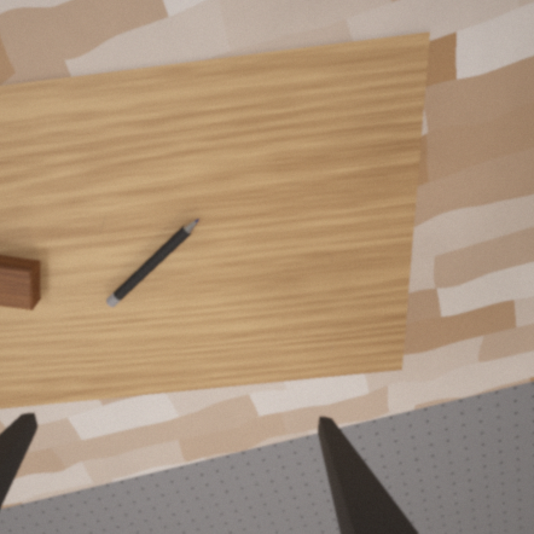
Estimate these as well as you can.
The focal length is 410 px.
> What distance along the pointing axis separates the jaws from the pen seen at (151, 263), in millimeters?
188
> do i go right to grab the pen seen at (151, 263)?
no
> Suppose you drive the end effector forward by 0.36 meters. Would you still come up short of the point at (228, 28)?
no
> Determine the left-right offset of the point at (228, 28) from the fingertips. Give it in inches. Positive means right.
0.6
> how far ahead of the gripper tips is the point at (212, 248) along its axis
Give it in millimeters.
198
